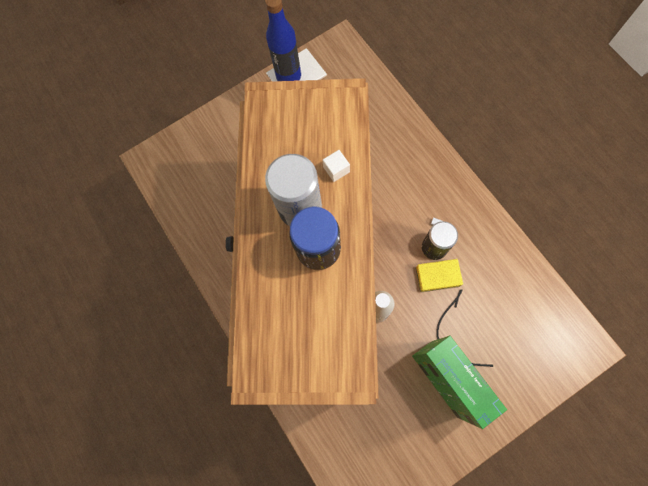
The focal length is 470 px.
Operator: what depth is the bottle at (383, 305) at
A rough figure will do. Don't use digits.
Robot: ninety-seven centimetres
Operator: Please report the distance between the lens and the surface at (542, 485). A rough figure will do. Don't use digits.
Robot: one hundred fifty-seven centimetres
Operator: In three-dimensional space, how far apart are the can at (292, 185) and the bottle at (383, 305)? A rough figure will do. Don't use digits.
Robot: forty-seven centimetres
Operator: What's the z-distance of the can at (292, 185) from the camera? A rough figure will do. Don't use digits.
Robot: fifty-eight centimetres
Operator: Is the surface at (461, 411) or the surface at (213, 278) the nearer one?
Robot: the surface at (461, 411)
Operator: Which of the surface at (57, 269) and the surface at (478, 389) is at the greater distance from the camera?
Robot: the surface at (57, 269)
